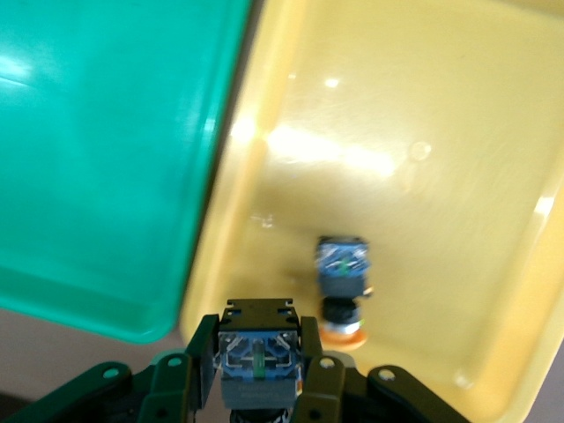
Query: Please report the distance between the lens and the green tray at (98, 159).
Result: Approx. 26.1 cm
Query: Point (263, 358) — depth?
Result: Approx. 14.0 cm
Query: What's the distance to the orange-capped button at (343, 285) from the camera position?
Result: Approx. 24.0 cm
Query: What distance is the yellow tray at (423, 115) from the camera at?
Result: Approx. 24.9 cm
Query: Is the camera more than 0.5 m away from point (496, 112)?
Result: No
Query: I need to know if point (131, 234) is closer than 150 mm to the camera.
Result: No
